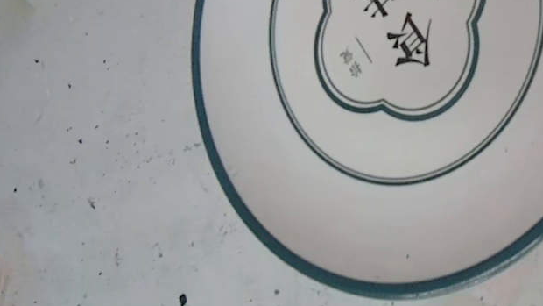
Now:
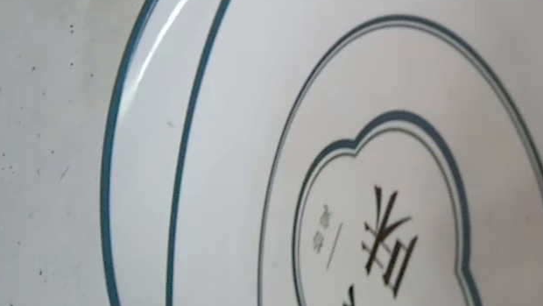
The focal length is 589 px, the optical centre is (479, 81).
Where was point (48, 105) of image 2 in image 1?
out of view
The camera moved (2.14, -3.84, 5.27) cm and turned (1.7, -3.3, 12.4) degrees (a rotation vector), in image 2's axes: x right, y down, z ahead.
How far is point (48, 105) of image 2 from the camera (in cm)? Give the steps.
In image 1: out of view, so can't triangulate
Depth ≈ 25.8 cm
